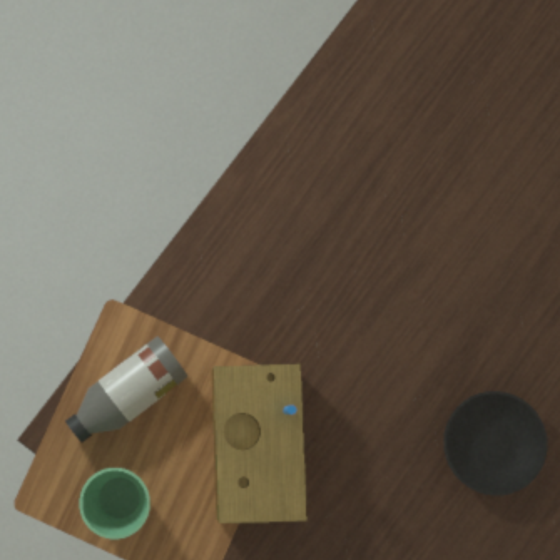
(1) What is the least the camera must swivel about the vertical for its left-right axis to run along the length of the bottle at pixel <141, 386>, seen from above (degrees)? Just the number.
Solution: 38
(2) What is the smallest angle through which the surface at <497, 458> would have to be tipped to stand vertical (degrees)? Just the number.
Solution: 89
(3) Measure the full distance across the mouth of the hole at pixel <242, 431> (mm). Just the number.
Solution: 38
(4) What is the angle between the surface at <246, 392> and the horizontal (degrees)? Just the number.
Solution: 0
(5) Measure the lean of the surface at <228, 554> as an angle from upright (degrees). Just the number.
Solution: 87
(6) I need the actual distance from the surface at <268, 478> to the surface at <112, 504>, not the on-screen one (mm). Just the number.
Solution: 179
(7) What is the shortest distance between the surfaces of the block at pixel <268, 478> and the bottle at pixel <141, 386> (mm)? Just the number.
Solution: 26
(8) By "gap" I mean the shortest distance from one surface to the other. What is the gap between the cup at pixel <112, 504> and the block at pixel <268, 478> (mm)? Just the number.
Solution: 71
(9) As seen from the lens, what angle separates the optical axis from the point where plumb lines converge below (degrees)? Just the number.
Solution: 9
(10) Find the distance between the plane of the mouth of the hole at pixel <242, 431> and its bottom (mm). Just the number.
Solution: 26
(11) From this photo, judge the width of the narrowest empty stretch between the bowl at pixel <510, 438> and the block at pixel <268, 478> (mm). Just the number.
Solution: 155
